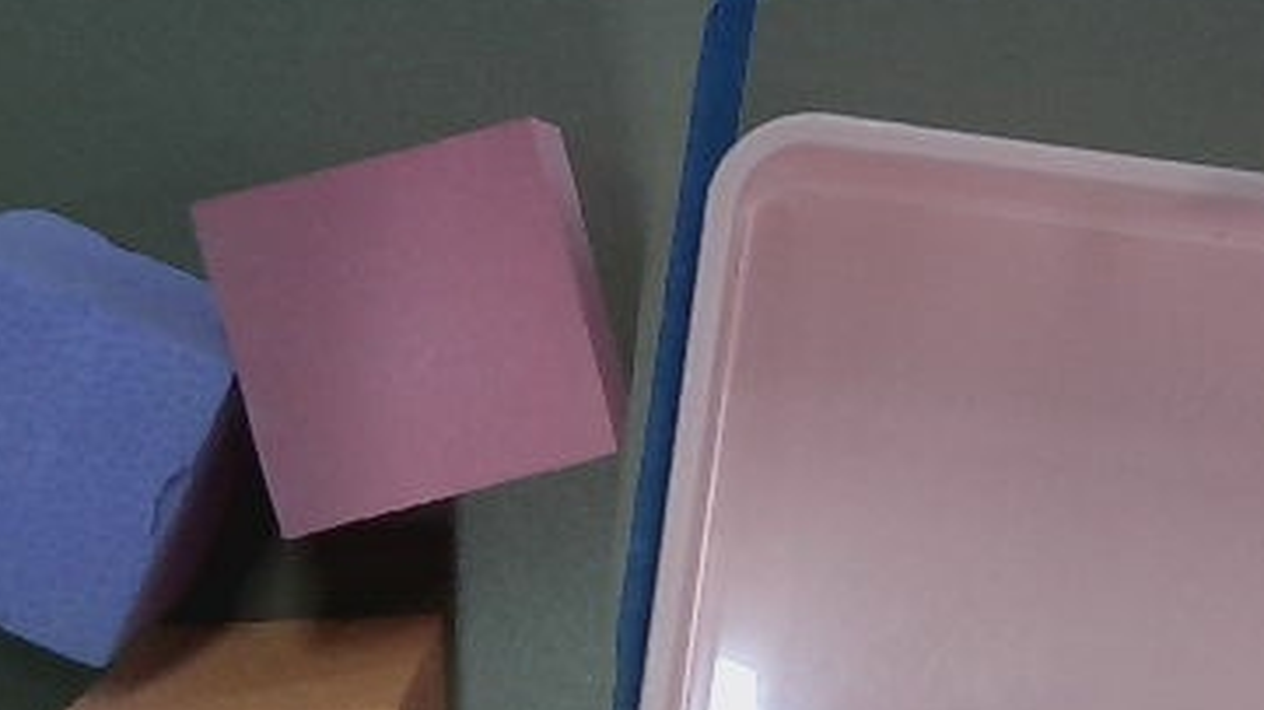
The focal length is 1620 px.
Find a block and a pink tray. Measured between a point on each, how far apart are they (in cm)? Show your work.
Block: at (411, 295), depth ≈ 27.7 cm
Pink tray: at (1258, 708), depth ≈ 35.3 cm
Difference across the image ≈ 19.1 cm
Depth difference = 35.3 - 27.7 = 7.6 cm
Straight-line distance = √(difference across the image² + depth difference²) = √(19.1² + 7.6²) = 20.6 cm
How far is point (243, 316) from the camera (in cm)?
27.7
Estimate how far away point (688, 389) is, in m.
0.238
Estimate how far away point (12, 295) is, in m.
0.274
